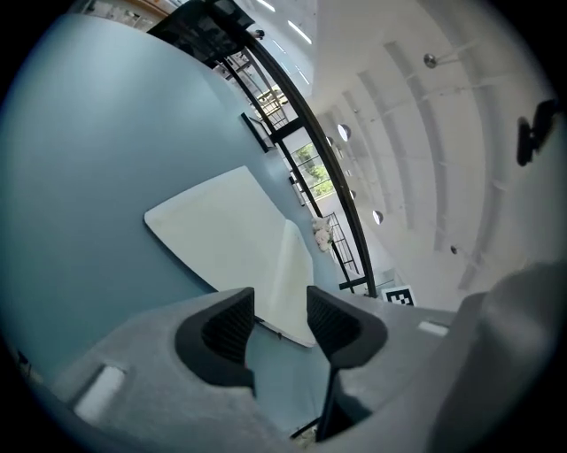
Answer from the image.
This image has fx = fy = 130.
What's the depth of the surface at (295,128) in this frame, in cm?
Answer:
64.8
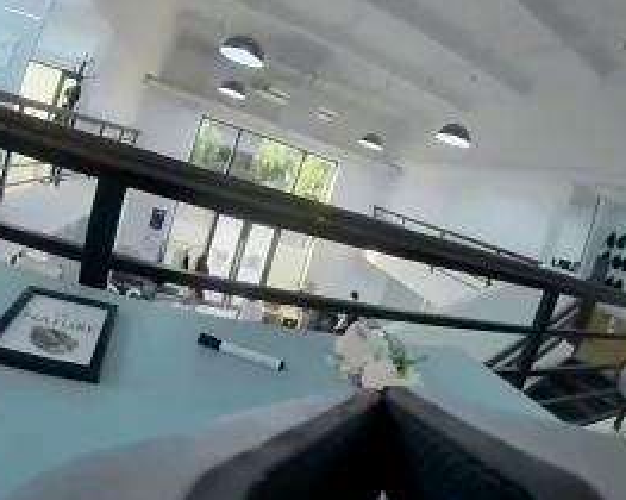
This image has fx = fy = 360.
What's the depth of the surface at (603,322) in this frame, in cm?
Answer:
387.5
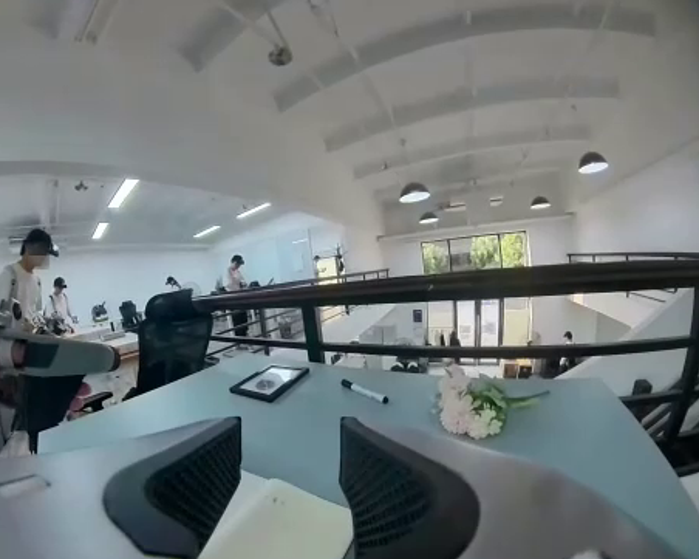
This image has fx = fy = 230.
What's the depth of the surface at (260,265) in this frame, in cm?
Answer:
545.8
